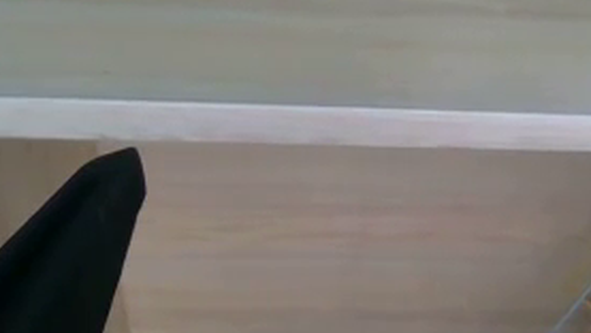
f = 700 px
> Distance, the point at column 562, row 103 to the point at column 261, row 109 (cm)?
12.5 cm.
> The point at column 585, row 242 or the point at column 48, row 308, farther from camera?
The point at column 585, row 242.
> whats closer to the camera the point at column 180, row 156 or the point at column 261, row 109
The point at column 261, row 109.
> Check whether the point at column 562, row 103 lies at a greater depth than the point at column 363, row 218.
No.
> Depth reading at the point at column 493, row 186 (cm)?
87.3 cm.
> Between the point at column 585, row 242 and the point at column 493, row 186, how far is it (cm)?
16.8 cm.
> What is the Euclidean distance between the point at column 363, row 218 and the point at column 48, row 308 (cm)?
82.2 cm.
